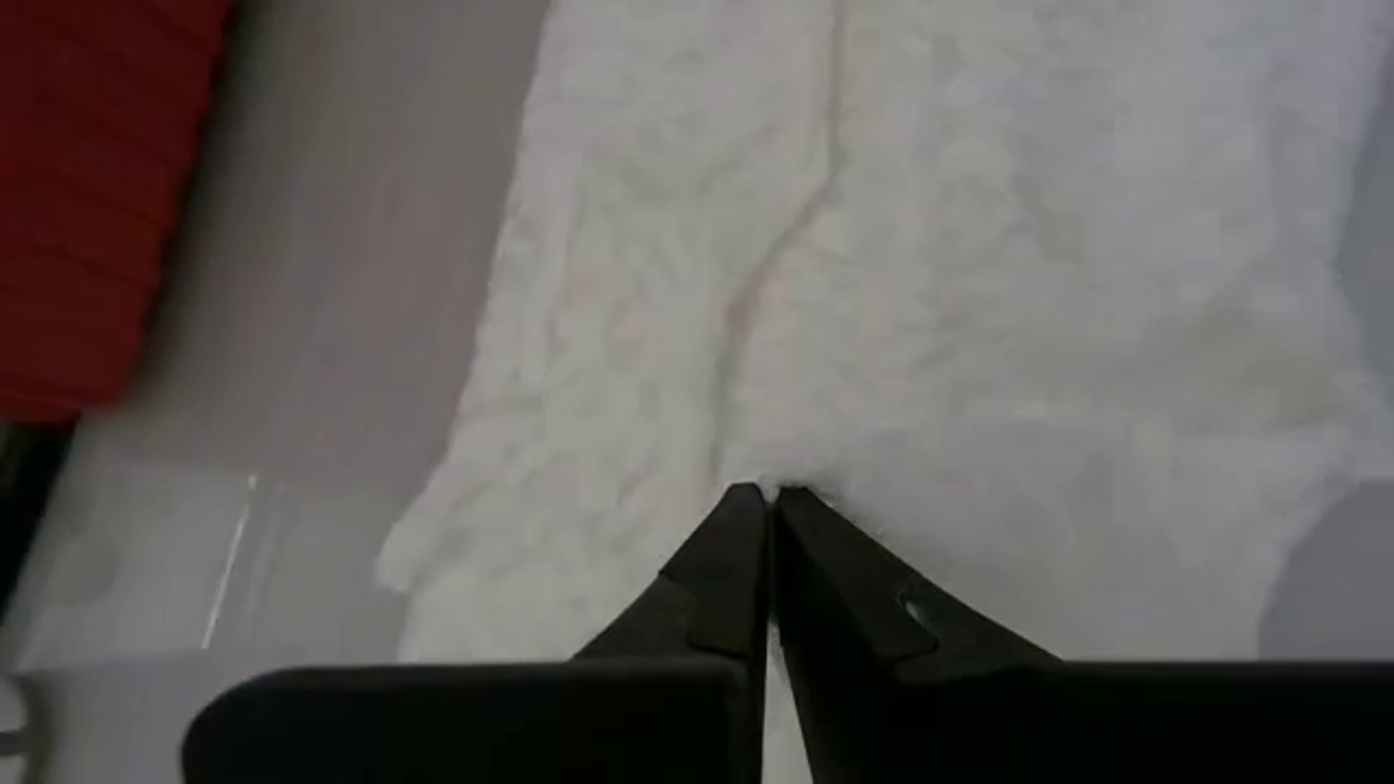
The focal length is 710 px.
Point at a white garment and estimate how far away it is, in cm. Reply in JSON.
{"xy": [922, 236], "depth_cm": 24.3}
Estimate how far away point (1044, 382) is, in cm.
22.0
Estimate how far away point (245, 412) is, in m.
0.33
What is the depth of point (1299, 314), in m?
0.20
